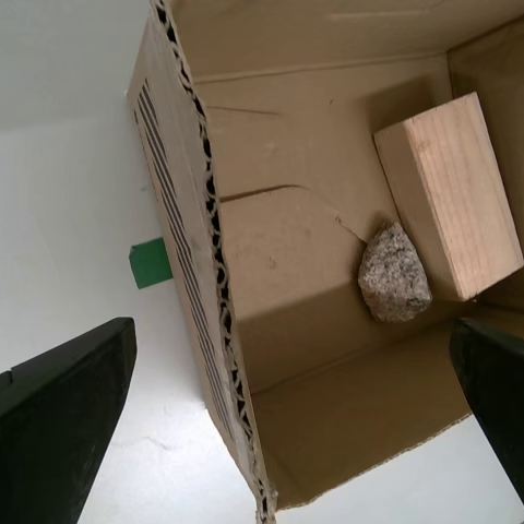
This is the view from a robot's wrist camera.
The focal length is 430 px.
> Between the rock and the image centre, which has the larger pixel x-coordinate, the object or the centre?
the object
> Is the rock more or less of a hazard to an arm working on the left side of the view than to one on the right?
less
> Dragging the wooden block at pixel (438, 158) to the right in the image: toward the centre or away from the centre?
away from the centre
